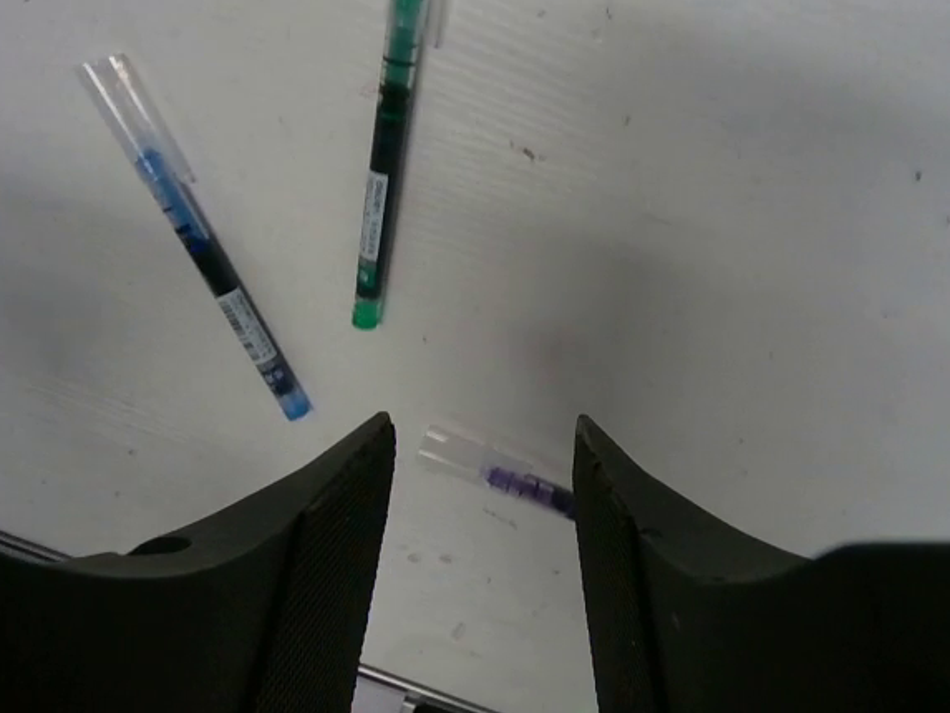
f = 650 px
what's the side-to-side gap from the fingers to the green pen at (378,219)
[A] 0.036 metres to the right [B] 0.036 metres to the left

B

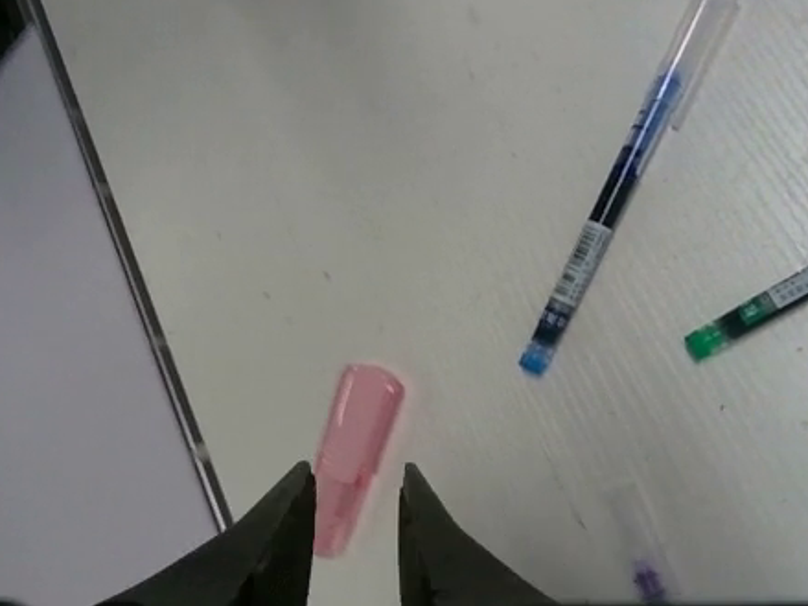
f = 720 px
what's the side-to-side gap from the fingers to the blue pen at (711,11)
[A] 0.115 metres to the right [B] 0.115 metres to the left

A

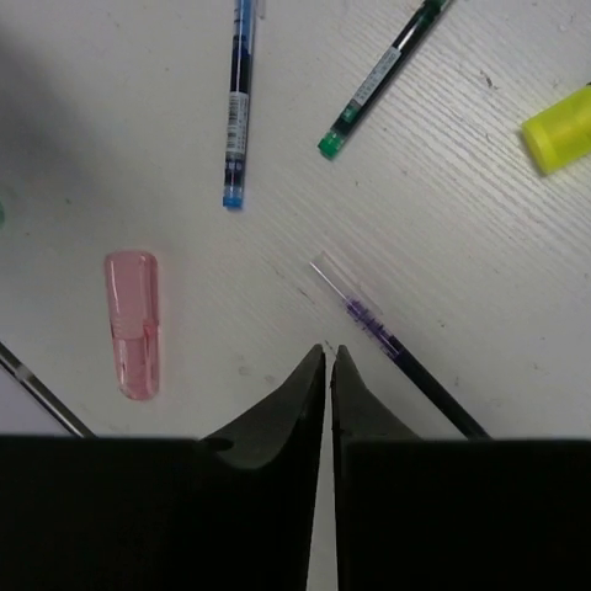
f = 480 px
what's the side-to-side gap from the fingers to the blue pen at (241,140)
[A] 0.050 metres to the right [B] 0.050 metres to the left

B

